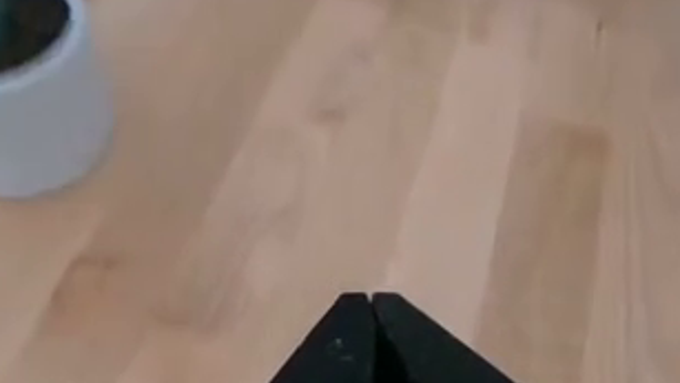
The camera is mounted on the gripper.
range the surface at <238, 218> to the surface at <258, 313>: 55 mm
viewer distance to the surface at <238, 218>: 355 mm
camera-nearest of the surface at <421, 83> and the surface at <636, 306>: the surface at <636, 306>
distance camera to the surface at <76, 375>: 300 mm
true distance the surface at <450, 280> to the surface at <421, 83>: 134 mm
